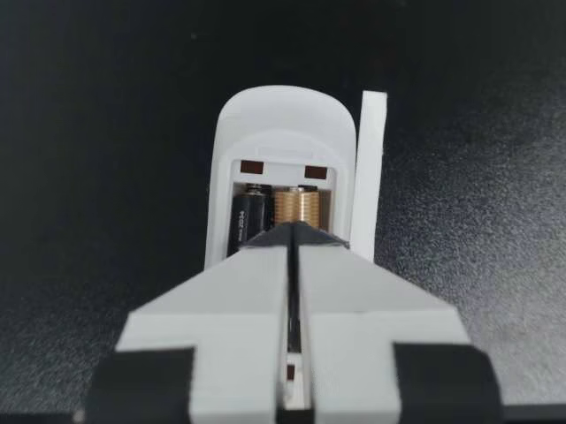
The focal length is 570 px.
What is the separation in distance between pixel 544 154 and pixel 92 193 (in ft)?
0.53

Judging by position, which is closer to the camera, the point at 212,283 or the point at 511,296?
the point at 212,283

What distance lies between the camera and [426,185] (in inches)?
8.00

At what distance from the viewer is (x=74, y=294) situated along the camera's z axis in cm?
19.6

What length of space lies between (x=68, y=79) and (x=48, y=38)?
0.055ft

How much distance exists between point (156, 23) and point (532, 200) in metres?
0.15

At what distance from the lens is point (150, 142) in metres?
0.20

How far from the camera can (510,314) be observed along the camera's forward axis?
0.661ft

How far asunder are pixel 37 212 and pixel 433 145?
14.2cm

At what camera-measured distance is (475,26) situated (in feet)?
0.68

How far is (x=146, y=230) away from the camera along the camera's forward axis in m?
0.20

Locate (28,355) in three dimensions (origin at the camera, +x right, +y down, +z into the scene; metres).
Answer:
(-0.094, 0.051, 0.194)

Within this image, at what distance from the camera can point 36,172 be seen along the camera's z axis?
19.8 centimetres

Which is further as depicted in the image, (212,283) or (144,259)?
(144,259)

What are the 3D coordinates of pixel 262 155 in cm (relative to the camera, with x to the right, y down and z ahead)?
(-1.2, -1.7, 18.0)

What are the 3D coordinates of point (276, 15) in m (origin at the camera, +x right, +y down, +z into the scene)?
(-0.009, -0.070, 0.204)

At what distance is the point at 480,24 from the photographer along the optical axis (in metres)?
0.21

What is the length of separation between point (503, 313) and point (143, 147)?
0.14 metres

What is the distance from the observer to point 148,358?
6.0cm
